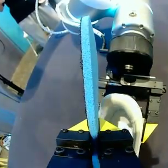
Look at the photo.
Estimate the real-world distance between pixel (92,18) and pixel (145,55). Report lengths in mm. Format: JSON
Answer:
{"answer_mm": 188}
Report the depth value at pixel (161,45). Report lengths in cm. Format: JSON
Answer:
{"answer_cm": 25.2}
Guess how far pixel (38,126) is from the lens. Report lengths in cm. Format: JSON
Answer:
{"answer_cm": 29.1}
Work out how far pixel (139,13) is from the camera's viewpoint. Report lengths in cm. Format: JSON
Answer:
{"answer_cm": 17.7}
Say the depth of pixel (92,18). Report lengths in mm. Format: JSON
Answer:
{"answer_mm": 251}
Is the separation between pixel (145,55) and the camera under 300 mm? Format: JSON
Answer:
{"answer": true}
